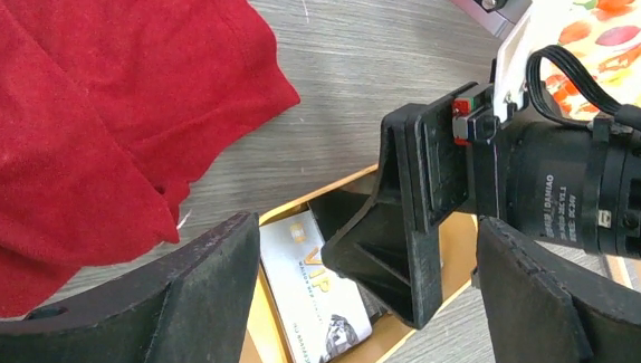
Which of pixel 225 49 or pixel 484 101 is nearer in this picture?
pixel 484 101

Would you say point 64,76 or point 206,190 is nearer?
point 64,76

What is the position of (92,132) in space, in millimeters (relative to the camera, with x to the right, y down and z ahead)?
(-108, -24, 242)

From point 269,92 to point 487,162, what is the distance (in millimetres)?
164

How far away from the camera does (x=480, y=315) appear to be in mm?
384

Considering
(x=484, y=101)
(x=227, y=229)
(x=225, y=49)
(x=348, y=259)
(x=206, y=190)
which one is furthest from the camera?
(x=225, y=49)

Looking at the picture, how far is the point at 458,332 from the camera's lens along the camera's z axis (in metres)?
0.365

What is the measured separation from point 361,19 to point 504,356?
32.8 cm

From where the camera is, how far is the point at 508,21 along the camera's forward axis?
182 millimetres

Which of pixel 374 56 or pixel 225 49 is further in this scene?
pixel 374 56

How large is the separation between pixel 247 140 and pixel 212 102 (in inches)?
1.23

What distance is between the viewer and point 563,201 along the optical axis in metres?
0.186

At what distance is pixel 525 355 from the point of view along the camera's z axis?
0.099m

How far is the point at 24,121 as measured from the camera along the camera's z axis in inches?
8.68

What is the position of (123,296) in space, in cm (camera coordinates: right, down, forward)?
(-3.4, 2.0, 8.8)

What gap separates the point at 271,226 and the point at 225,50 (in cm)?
11.3

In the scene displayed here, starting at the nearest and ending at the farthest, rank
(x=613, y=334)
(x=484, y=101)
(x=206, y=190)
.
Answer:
(x=613, y=334), (x=484, y=101), (x=206, y=190)

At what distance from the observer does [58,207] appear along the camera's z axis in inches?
8.97

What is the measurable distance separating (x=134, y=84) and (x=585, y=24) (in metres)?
0.315

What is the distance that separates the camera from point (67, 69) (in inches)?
9.86

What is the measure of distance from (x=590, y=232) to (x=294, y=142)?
0.638 feet

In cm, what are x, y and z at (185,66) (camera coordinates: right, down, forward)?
(-7.7, -6.7, 28.9)

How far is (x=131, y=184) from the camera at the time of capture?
23.9 centimetres
